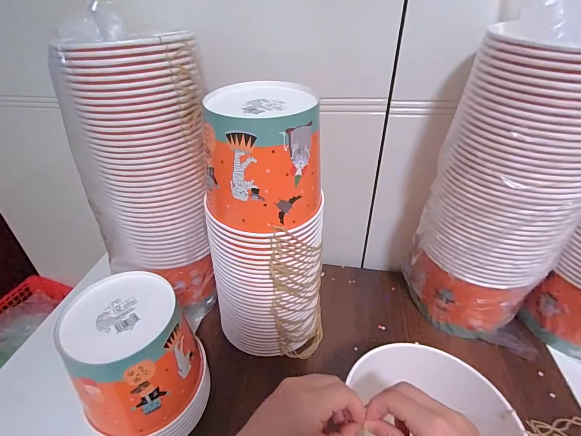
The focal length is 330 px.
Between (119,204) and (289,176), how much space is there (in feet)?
0.82

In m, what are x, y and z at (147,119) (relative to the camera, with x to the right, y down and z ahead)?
(-0.178, -0.121, 0.392)

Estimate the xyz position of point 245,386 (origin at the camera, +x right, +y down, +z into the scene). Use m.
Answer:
(-0.074, 0.270, 0.522)

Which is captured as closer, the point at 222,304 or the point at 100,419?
the point at 100,419

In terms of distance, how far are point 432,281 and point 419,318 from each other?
3.87 inches

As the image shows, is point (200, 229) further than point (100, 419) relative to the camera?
Yes

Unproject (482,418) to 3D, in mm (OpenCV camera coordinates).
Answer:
(194, 206, 355)

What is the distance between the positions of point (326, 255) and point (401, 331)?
0.676 ft

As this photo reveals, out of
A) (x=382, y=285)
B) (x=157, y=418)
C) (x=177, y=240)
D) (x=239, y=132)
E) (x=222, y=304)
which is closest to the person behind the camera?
(x=239, y=132)

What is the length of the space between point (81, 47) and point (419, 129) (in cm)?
47.4

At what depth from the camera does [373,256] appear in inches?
27.04

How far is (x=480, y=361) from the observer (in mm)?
523

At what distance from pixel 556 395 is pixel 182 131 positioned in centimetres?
62.6

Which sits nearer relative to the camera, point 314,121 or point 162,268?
point 314,121

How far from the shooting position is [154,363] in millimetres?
341

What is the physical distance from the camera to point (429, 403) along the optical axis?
28.2cm

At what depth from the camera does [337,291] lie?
2.093 feet

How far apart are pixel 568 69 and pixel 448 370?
0.32 meters

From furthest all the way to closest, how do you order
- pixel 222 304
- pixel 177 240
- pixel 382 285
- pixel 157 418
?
pixel 382 285, pixel 222 304, pixel 177 240, pixel 157 418

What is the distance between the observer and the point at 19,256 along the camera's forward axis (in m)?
0.93

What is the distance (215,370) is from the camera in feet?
1.75

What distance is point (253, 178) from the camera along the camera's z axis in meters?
0.35

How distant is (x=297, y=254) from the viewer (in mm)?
418
